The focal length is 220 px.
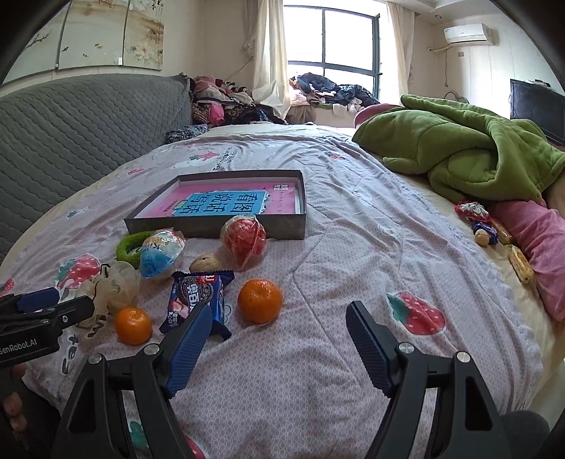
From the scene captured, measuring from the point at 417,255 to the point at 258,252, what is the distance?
21.7cm

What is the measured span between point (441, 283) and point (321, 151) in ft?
2.023

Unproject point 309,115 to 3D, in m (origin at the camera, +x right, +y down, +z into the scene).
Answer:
(0.379, -1.714, 2.445)

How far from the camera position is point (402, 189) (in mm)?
459

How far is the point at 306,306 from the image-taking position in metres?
0.201

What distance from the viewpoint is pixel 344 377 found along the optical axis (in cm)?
14.1

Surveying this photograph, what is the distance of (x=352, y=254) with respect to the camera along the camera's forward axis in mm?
263

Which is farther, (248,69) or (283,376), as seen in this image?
(248,69)

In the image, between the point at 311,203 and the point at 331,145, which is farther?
the point at 331,145

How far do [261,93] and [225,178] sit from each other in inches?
88.62

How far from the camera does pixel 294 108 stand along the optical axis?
2.336m

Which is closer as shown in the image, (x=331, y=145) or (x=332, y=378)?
(x=332, y=378)

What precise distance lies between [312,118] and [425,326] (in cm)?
292.1

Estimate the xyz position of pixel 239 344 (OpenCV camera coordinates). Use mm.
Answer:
(-34, 82, 170)

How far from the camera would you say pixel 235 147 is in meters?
0.775

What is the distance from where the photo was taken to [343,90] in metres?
2.342

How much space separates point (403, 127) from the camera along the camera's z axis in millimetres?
565

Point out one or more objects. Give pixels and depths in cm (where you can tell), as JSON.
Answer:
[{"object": "grey headboard", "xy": [71, 120]}, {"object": "red wrapped ball", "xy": [244, 238], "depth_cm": 22.7}, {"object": "blue wrapped ball", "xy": [161, 252], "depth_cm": 20.1}, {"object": "blue cookie packet", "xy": [198, 297], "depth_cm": 18.6}, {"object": "pink pillow", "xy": [537, 233]}, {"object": "green blanket", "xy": [459, 152]}]
